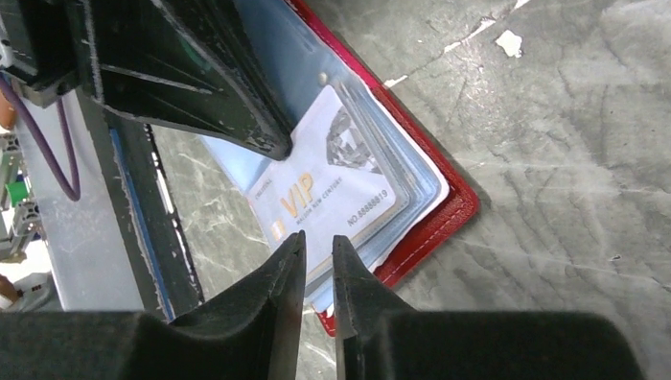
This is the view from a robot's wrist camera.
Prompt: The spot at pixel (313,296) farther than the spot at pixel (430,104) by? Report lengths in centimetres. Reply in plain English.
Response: By about 5.0 cm.

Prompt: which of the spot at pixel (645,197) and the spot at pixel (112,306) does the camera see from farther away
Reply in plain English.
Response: The spot at pixel (112,306) sits farther back.

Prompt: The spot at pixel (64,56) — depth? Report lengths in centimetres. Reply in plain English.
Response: It's 16.0 cm away.

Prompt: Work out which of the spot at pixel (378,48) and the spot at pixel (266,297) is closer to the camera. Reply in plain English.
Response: It looks like the spot at pixel (266,297) is nearer.

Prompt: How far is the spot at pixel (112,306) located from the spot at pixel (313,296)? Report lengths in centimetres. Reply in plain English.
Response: About 37.7 cm, straight-line.

